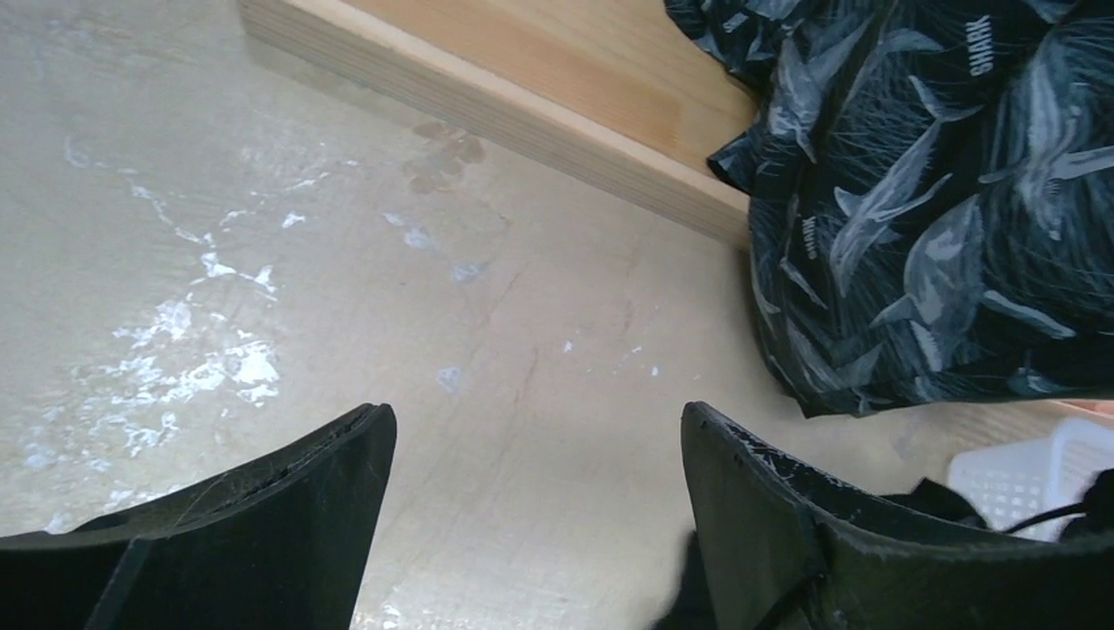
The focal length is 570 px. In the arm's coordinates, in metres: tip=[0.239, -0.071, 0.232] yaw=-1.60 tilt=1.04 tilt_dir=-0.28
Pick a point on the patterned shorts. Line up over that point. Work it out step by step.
Patterned shorts: at (920, 196)
Where the gripper would land: (411, 413)
Error right in the image ≈ 0.210 m
Error up in the image ≈ 0.106 m
Image right, in the arm's axes = (cos(yaw), sin(yaw)) = (cos(-1.60), sin(-1.60)) = (-0.029, -1.000)
Image up, in the arm's axes = (-sin(yaw), cos(yaw)) = (1.000, -0.029)
Move = error right × image right + error up × image up = 0.210 × (-0.029, -1.000) + 0.106 × (1.000, -0.029) = (0.100, -0.213) m
Goal = tip + move = (0.239, -0.071) + (0.100, -0.213) = (0.339, -0.284) m
Length of the move = √(0.100² + (-0.213)²) = 0.235 m
Already lined up (within 0.02 m)? 0.235 ≥ 0.02, so no
